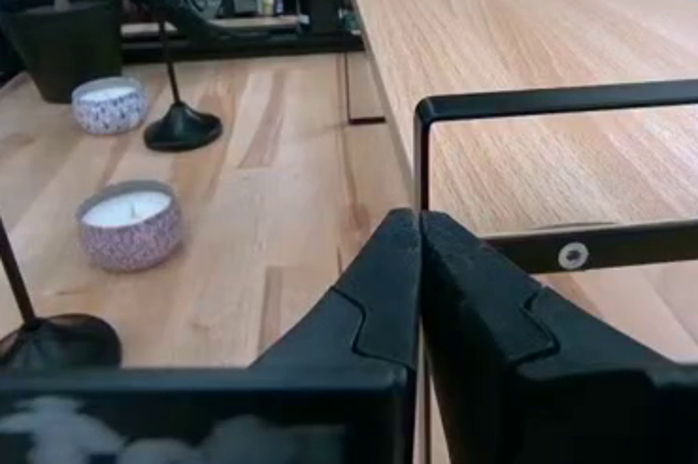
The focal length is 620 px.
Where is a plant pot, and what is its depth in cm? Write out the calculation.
Position in the image: (65, 40)
Edges: (18, 52), (119, 39)
Size in pixels = √((119 − 18)² + (52 − 39)²) = 102 px
Actual size ≈ 9.4 cm
Distance = focal length × actual size ÷ size in pixels = 620 × 9.4 ÷ 102 = 57.1 cm
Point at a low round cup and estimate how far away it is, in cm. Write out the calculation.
Position in the image: (129, 248)
Edges: (80, 226), (182, 226)
Size in pixels = 182 − 80 = 102 px
Actual size ≈ 5.9 cm
Distance = focal length × actual size ÷ size in pixels = 620 × 5.9 ÷ 102 = 35.9 cm
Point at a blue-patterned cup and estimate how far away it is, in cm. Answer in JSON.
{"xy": [106, 100], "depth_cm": 54.0}
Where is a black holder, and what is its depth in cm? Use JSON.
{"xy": [187, 129], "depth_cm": 53.2}
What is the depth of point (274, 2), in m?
0.766
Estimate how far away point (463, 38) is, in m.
0.288
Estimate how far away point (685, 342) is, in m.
0.308
